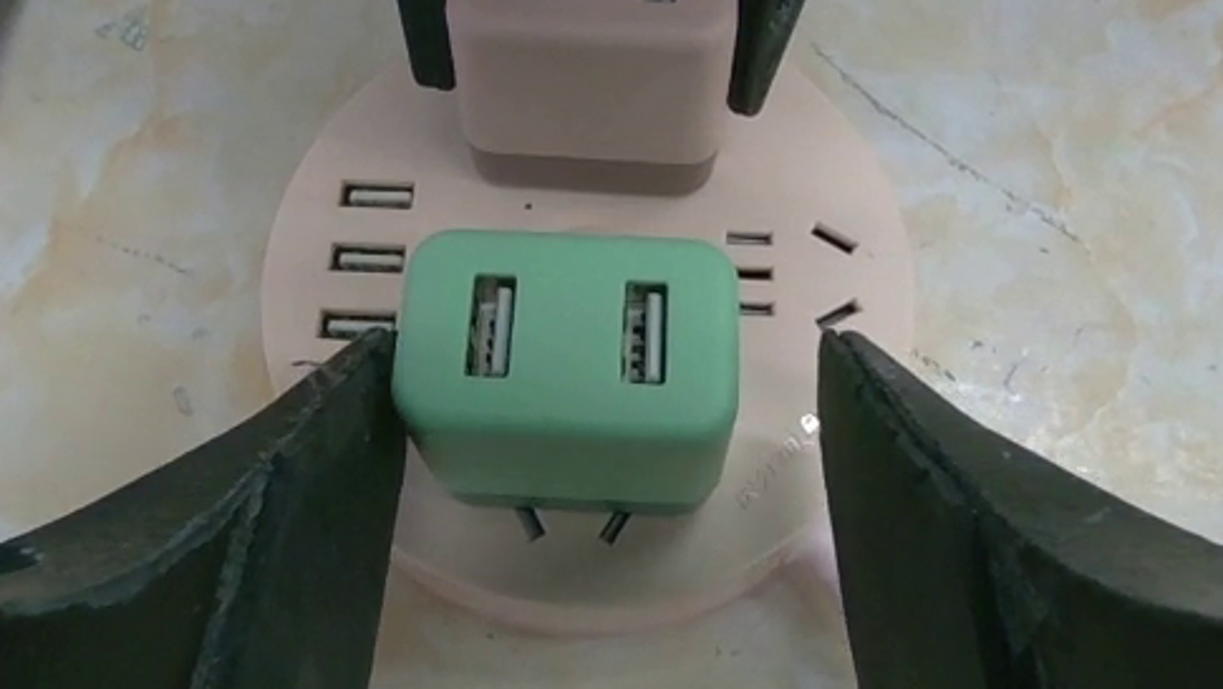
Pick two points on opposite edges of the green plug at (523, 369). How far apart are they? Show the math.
True size ≈ 3.9 cm
Opposite edges: (394, 365), (737, 378)
Apparent size = √((737 − 394)² + (378 − 365)²) = 343 px
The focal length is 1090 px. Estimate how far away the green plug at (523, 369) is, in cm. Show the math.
Depth = focal length × true size ÷ apparent size = 1090 × 3.9 ÷ 343 = 12.4 cm
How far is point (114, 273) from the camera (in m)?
0.213
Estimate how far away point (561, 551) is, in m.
0.168
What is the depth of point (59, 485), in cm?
19.6
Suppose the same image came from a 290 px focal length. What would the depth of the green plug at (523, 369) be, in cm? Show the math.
Depth = focal length × true size ÷ apparent size = 290 × 3.9 ÷ 343 = 3.3 cm
